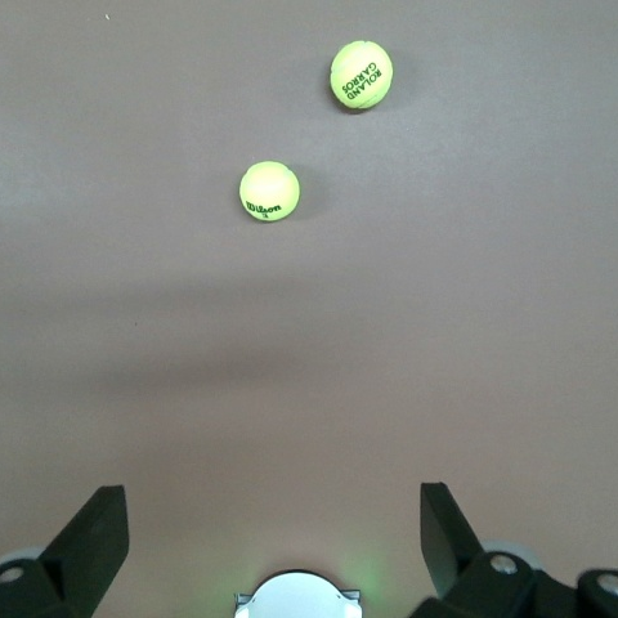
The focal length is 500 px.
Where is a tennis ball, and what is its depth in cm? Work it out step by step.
Pixel: (362, 65)
Opposite edges: (331, 75), (392, 75)
Apparent size = 392 - 331 = 61 px
Real size ≈ 6.5 cm
Depth = focal length * real size / apparent size = 500 * 6.5 / 61 = 53.3 cm
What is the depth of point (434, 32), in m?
0.56
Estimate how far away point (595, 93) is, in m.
0.57
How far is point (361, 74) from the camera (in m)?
0.52
